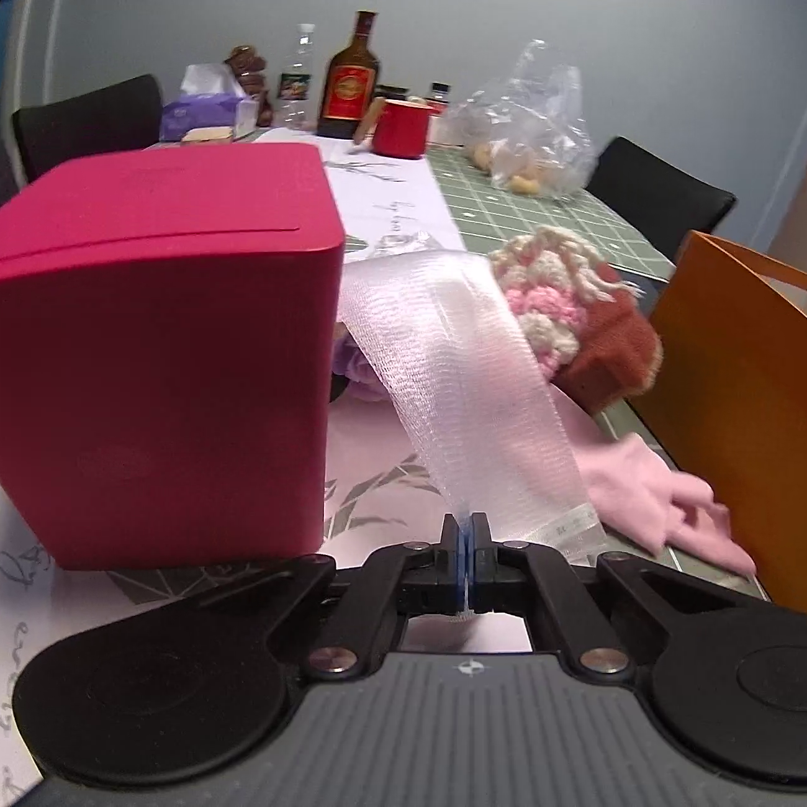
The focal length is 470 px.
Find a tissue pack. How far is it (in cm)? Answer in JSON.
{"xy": [207, 115], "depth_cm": 53.9}
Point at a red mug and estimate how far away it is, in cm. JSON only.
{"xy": [402, 126], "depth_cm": 60.9}
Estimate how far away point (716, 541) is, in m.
0.21
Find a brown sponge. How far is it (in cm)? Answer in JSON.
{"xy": [617, 354], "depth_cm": 20.0}
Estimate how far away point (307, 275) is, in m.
0.09
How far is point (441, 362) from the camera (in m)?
0.16
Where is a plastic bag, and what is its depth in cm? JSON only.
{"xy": [536, 148], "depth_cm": 59.0}
